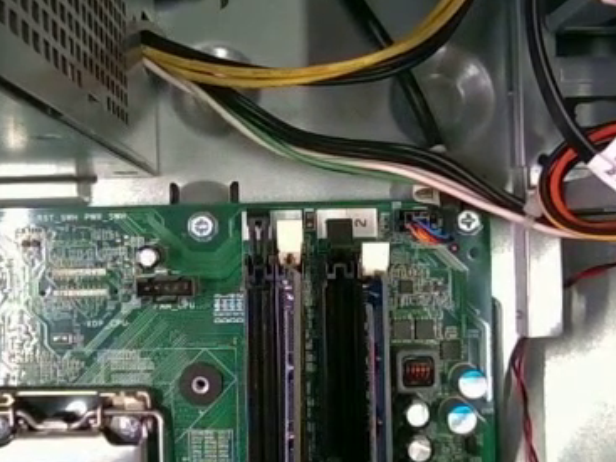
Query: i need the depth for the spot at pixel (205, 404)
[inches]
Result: 7.1 inches
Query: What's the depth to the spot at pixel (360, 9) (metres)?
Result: 0.193 metres
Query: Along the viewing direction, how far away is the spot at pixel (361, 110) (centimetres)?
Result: 19.2 centimetres
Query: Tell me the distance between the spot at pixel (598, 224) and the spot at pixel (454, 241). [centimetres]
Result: 3.6 centimetres
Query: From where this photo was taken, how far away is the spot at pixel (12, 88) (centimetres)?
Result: 8.4 centimetres
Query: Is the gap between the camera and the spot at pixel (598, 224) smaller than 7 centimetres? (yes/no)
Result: no
